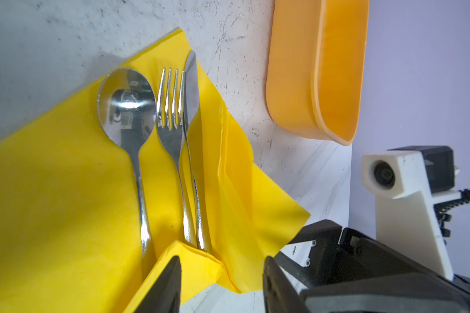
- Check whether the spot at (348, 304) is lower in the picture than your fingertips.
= yes
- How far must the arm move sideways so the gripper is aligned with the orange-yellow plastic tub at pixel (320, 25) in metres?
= right 0.088
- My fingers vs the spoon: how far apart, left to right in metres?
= left 0.058
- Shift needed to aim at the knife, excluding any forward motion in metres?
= left 0.026 / up 0.053
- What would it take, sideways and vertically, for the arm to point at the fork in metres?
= left 0.040 / up 0.041
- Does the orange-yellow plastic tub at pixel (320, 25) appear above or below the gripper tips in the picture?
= above
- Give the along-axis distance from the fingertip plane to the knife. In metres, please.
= 0.097
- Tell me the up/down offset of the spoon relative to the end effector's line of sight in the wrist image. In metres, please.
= up 0.068
